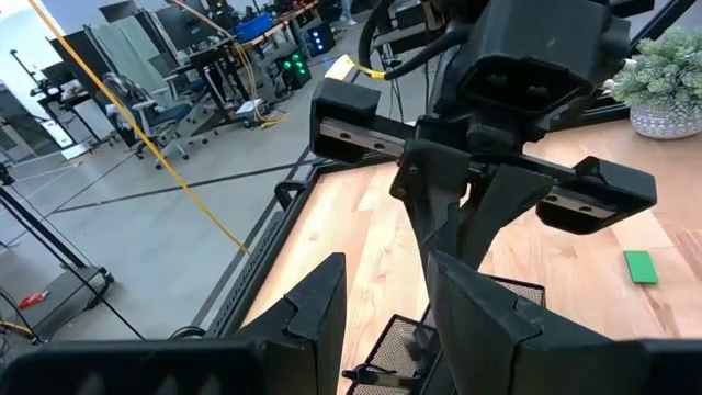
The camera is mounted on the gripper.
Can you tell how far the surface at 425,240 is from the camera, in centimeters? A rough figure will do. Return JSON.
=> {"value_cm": 18}
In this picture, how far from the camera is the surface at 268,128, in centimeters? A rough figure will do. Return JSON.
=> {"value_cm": 401}
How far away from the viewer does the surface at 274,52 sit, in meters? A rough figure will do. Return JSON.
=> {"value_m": 4.86}
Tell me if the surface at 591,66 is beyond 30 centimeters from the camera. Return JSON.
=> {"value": false}
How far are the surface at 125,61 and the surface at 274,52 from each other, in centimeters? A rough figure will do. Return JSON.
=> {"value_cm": 190}
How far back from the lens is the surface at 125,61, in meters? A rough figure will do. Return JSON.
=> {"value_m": 4.52}
